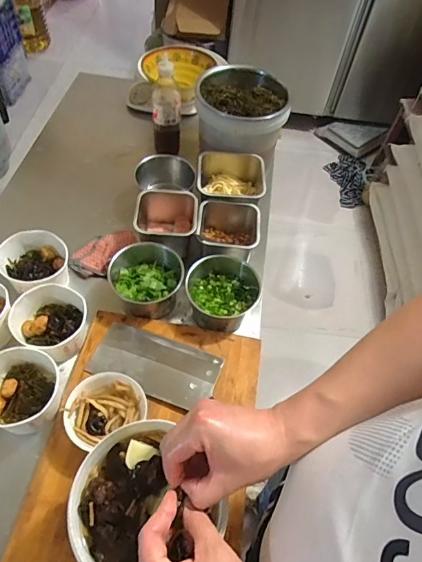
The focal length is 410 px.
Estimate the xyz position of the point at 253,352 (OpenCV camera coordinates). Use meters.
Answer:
(0.075, 0.126, 0.730)

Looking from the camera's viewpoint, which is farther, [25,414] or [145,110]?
[145,110]

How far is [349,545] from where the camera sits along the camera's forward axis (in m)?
0.275

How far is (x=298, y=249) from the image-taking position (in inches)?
84.79

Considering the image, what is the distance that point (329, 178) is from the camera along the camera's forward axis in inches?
93.31

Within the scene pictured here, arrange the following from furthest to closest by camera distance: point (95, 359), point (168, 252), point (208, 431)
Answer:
point (168, 252)
point (95, 359)
point (208, 431)

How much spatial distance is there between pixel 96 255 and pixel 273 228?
1458 millimetres

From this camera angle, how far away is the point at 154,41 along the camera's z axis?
2.429 metres

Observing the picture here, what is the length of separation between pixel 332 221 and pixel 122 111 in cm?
130.2

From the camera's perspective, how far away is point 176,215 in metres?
0.878

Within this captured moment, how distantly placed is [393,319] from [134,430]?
0.324 m

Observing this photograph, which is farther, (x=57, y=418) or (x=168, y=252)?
(x=168, y=252)

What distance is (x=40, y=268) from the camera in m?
0.750

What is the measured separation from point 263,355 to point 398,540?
4.788ft

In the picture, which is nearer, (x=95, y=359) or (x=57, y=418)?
(x=57, y=418)

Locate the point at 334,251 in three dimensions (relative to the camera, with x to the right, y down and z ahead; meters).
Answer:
(0.609, -0.148, 2.038)

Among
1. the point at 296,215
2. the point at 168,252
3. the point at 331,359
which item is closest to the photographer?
the point at 168,252

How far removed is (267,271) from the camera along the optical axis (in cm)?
221.8

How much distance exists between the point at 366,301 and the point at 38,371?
159.5 cm

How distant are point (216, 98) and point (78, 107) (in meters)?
0.564

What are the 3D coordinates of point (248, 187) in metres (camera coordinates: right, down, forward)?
(0.085, -0.210, 0.933)

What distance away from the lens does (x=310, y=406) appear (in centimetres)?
40.1

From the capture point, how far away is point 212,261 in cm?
79.7
